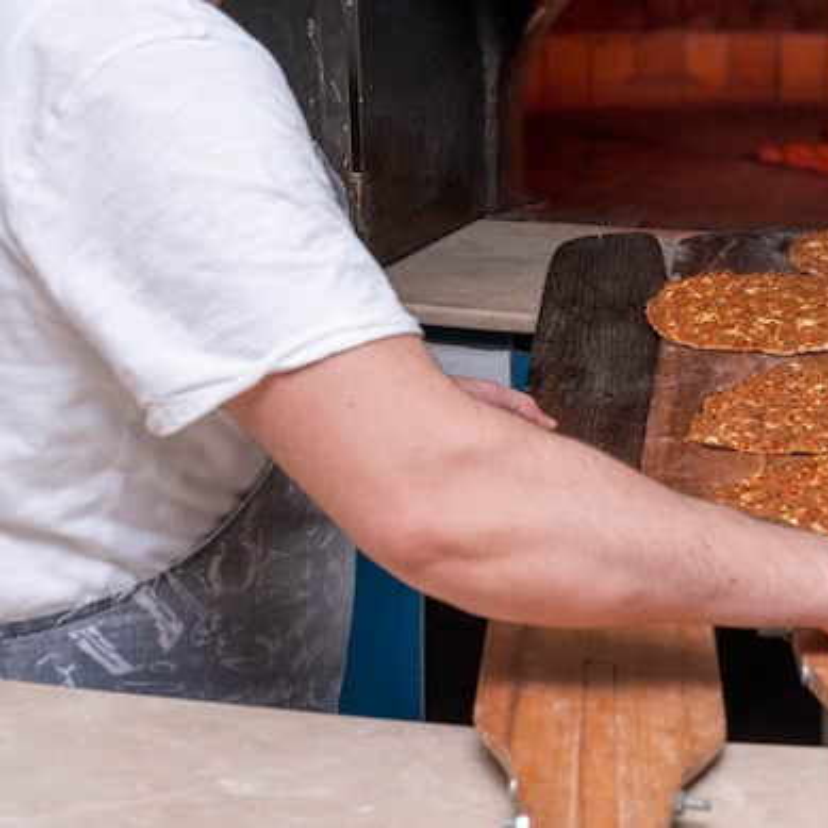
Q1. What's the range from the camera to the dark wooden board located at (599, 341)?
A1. I'd say 269 centimetres.

